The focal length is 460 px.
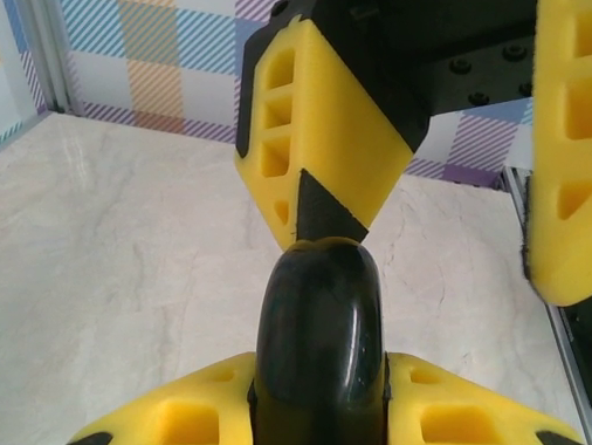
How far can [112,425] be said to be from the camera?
2.54 inches

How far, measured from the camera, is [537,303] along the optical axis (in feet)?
1.624

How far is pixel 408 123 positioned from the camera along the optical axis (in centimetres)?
14.4

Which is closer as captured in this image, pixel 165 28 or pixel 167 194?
pixel 167 194

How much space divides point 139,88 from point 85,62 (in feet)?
0.299

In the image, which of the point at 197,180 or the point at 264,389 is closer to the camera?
the point at 264,389

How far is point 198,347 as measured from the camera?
42.4 centimetres

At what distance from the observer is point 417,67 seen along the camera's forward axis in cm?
14.0

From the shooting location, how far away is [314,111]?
4.29 inches

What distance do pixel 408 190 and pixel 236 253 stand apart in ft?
0.879

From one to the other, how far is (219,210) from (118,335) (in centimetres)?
20.0

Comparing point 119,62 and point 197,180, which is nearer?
point 197,180

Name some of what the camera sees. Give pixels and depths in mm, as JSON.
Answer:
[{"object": "frame rail", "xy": [577, 372], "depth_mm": 429}, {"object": "glossy black charging case", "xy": [319, 331], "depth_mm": 65}]

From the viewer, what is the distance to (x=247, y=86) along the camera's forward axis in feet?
0.410

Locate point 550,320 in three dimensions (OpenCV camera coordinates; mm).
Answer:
(274, 105, 481)

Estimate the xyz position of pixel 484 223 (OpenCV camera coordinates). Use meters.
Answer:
(0.252, 0.001, 0.598)

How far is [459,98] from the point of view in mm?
146

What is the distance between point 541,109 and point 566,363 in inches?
18.09
